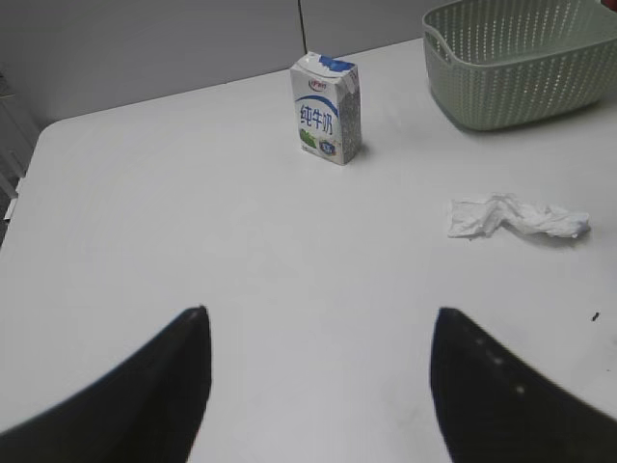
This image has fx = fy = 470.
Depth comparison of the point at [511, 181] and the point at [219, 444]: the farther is the point at [511, 181].
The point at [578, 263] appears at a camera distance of 42 cm.
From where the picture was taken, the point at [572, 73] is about 49 cm away.
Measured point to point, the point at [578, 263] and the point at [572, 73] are 20 cm apart.
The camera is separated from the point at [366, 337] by 39 cm.
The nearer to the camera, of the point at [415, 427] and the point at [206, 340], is the point at [206, 340].
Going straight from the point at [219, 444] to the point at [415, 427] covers 14 cm.
